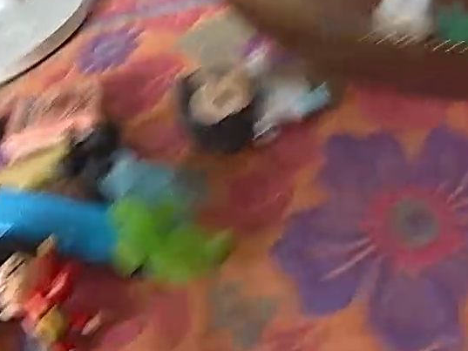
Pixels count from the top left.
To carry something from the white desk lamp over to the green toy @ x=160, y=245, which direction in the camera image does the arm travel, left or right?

Right.

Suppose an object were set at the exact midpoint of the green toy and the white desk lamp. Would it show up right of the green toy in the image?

No.

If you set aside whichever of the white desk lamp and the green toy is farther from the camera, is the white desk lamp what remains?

No.

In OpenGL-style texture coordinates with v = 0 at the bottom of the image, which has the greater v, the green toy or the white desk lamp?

The white desk lamp.

